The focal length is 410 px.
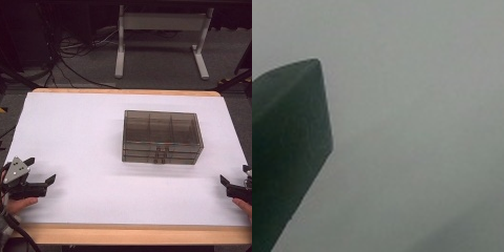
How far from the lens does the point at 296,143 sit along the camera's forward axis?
0.289 ft

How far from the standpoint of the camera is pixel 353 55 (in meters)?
0.175

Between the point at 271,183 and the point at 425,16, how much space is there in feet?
0.401

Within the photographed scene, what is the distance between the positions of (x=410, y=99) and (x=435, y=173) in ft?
0.108

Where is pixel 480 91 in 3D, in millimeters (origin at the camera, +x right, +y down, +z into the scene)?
(38, -12, 149)

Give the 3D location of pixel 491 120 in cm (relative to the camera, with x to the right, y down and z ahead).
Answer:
(3.9, -0.2, 14.0)

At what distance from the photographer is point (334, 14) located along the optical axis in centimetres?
19.5

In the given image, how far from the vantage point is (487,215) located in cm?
12.1

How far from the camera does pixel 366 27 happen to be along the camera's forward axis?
185mm

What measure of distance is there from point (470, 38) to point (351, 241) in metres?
0.091

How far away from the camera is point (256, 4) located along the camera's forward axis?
0.212 m

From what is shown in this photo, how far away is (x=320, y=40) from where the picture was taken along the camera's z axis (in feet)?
0.609

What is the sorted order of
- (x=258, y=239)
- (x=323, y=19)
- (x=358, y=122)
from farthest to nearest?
1. (x=323, y=19)
2. (x=358, y=122)
3. (x=258, y=239)

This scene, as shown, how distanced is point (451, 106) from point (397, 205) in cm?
4.1

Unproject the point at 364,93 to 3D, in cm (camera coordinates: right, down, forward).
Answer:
(-0.4, -1.2, 16.1)

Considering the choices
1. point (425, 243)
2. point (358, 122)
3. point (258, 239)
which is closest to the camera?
point (258, 239)

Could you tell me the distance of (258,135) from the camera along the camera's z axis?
0.251ft

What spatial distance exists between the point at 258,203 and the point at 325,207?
0.199ft

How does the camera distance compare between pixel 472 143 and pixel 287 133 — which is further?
pixel 472 143

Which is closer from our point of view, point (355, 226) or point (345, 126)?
point (355, 226)

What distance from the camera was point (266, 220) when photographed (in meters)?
0.080

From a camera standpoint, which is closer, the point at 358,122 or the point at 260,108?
the point at 260,108
